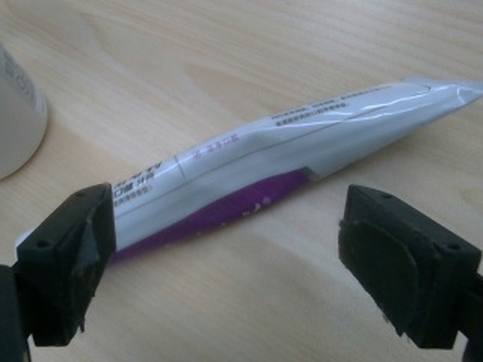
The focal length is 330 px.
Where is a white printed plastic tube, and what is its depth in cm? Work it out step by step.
Position in the image: (227, 177)
Opposite edges: (282, 114), (310, 181)
Apparent size = sqrt((310 - 282)**2 + (181 - 114)**2) = 73 px
Physical size ~ 3.2 cm
Depth = focal length * physical size / apparent size = 330 * 3.2 / 73 = 14.5 cm
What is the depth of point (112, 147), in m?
0.176
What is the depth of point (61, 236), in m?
0.068
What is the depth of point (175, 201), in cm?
13.7
